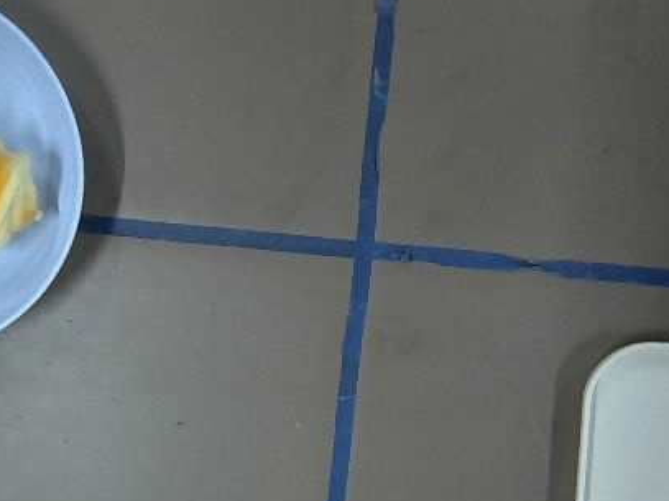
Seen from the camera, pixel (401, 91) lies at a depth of 41.8 cm.
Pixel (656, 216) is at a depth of 42.5 cm.
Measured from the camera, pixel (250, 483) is 43.2 cm away.
